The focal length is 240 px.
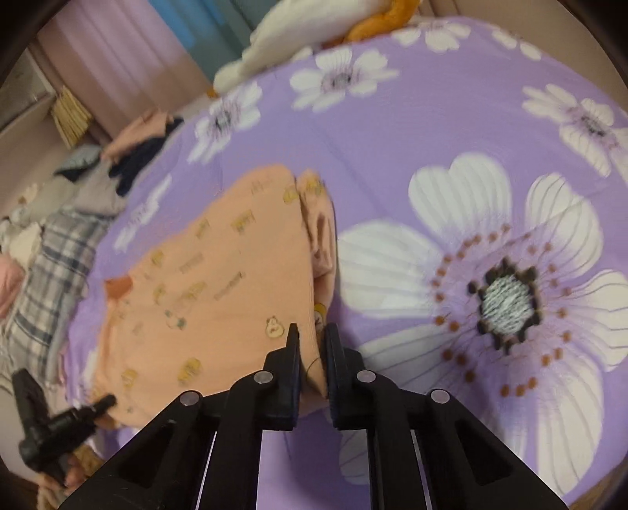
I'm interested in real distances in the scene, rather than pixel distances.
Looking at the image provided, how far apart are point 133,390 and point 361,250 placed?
0.814 feet

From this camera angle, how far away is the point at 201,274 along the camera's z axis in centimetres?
20.7

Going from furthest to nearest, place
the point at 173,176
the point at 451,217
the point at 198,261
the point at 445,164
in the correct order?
the point at 173,176 → the point at 198,261 → the point at 445,164 → the point at 451,217

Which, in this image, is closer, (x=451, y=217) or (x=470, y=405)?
(x=470, y=405)

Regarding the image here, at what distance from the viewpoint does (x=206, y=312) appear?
0.579 feet

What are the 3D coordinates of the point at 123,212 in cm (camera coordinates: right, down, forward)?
(-71.0, -21.4, 68.4)

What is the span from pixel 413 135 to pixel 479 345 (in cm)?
20.9

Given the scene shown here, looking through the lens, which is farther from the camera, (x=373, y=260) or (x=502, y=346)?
(x=373, y=260)

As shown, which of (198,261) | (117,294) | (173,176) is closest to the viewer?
(198,261)

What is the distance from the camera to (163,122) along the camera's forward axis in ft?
1.909

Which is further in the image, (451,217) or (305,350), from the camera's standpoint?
(451,217)

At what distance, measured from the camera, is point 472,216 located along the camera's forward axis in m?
0.136

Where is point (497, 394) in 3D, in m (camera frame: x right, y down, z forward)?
(0.088, 0.060, 0.080)

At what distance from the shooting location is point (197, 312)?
182 mm

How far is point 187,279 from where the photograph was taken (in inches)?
8.46

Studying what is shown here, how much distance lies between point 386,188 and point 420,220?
4.6cm

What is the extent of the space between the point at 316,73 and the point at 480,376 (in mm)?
592

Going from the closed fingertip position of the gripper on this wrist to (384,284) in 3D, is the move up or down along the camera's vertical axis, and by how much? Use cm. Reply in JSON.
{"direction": "up", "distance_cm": 2.8}

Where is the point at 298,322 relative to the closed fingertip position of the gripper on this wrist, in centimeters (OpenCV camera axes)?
(-0.9, -0.8, -0.1)

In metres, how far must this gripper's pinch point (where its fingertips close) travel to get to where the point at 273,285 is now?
0.047

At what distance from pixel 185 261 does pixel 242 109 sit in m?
0.445

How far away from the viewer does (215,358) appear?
14.8 cm

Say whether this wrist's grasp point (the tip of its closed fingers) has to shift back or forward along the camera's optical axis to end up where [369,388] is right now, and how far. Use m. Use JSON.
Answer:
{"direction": "back", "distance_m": 0.058}

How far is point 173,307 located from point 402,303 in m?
0.198

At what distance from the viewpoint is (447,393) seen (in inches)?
2.54

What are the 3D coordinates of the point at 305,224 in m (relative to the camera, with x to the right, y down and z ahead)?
(-0.006, -0.033, 0.178)

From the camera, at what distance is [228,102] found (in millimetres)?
487
